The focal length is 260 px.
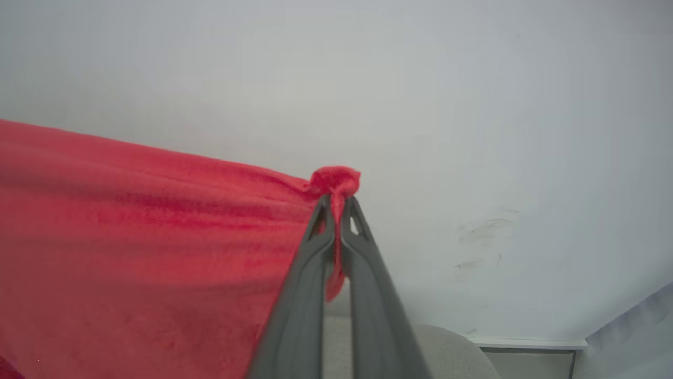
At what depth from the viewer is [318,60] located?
29.3 centimetres

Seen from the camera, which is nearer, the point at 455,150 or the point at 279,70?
the point at 279,70

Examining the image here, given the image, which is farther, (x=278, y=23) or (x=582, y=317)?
(x=582, y=317)

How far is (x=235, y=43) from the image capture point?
11.16 inches

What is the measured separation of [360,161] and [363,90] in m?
0.096

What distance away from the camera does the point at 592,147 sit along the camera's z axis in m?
0.349

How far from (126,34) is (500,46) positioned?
41.9 cm

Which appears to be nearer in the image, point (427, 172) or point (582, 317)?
point (427, 172)

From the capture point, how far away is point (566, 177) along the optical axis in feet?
1.236

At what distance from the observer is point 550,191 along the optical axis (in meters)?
0.391

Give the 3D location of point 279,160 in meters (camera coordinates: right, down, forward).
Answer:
(-0.079, -0.037, 0.362)

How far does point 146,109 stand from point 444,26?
1.208 ft

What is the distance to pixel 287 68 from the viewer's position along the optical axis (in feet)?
0.977

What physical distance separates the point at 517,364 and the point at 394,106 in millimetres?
819

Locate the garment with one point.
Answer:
(131,236)

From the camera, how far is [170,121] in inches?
13.06

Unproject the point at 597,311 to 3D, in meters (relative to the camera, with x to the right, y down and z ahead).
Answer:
(0.637, 0.305, 0.594)

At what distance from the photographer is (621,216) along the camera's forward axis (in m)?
0.419
